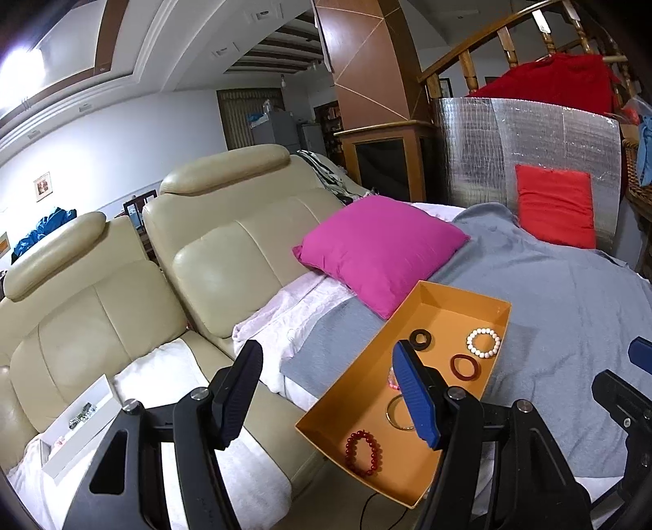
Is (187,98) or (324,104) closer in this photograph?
(187,98)

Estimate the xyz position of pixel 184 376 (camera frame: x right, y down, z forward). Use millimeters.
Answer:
(-314, 215, 463)

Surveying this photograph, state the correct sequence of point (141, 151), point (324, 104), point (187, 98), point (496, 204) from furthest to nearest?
point (324, 104)
point (187, 98)
point (141, 151)
point (496, 204)

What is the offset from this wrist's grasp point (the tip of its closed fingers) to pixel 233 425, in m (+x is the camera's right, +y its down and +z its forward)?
(-0.031, 0.015, -0.060)

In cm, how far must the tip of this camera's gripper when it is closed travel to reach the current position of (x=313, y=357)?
37.0

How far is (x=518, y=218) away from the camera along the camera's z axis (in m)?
0.832

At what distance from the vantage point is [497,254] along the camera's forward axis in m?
0.634

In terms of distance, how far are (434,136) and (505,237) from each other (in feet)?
2.314

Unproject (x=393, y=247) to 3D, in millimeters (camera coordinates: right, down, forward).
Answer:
(160, -77, 579)

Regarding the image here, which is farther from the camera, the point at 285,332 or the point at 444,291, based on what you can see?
the point at 285,332

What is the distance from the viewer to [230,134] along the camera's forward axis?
12.594ft

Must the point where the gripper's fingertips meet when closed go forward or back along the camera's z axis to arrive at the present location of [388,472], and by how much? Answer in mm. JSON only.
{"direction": "forward", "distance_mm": 128}

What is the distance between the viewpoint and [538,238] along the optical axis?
2.349 feet

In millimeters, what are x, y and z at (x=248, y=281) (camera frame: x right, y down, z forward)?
(-213, 6, 666)

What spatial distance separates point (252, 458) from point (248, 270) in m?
0.488

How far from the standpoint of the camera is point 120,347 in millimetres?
493

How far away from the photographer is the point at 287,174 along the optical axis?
94.6cm

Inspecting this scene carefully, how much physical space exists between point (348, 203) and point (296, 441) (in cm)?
89.4

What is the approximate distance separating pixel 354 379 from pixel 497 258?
570mm

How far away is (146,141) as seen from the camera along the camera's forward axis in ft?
9.069

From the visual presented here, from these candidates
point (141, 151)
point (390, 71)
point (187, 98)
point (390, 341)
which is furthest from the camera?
point (187, 98)

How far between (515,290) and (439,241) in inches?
9.45

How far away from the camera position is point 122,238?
64.7 cm

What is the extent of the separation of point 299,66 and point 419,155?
14.803ft

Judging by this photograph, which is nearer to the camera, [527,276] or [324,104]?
[527,276]

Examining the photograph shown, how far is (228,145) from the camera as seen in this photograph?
3.874 meters

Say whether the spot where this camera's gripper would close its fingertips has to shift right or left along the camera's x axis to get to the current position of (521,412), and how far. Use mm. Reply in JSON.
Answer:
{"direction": "right", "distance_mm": 67}
